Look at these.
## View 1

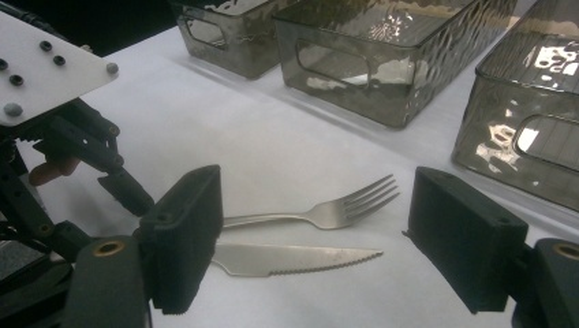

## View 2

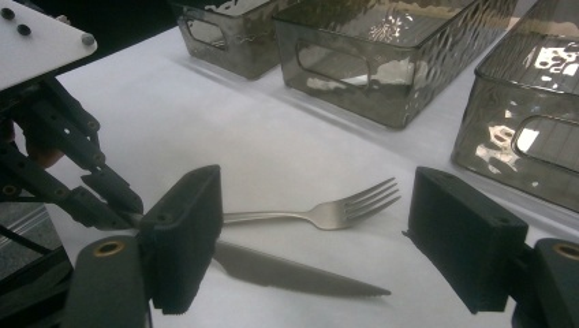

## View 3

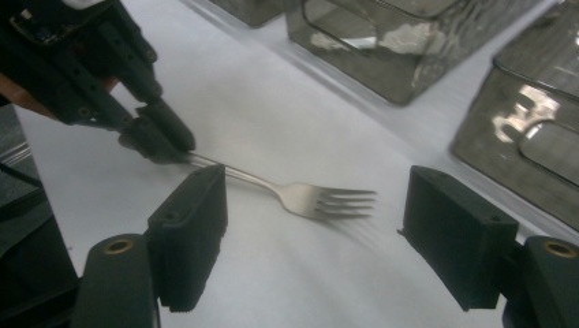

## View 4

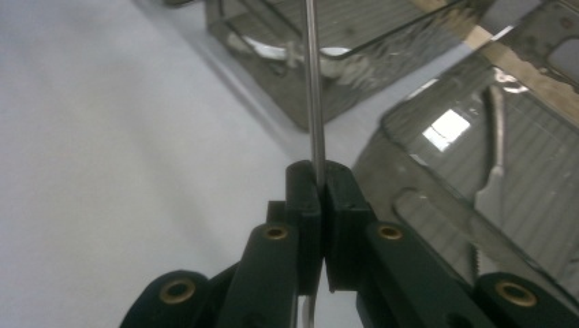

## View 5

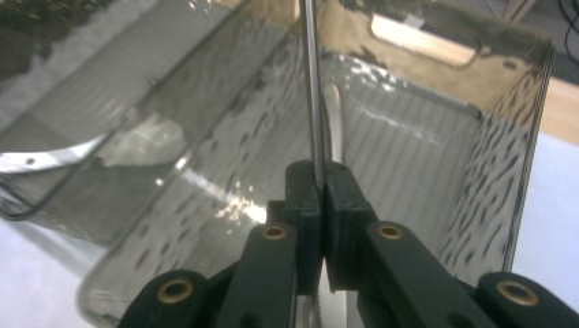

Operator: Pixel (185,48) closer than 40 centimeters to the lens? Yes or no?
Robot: Yes.
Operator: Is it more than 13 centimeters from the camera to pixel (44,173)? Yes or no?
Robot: Yes.
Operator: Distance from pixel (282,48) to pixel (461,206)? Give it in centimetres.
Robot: About 16.1 centimeters.
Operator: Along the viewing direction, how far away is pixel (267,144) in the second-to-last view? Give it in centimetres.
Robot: About 22.8 centimeters.
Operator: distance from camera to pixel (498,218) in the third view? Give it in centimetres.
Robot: About 6.8 centimeters.
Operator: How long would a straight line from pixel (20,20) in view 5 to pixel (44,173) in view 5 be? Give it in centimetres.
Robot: About 11.5 centimeters.
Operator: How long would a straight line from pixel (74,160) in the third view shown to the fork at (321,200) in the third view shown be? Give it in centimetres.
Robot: About 20.4 centimeters.
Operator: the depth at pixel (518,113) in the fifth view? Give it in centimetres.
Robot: About 18.3 centimeters.
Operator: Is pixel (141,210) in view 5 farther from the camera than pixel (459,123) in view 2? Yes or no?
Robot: No.
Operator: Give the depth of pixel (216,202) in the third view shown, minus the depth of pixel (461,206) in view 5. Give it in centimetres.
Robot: -11.3 centimeters.
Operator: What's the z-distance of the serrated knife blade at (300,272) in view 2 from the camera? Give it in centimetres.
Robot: About 18.6 centimeters.
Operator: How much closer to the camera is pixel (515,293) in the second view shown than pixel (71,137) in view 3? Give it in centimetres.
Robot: 18.9 centimeters.
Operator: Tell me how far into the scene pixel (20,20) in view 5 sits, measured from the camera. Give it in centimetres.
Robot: About 22.2 centimeters.
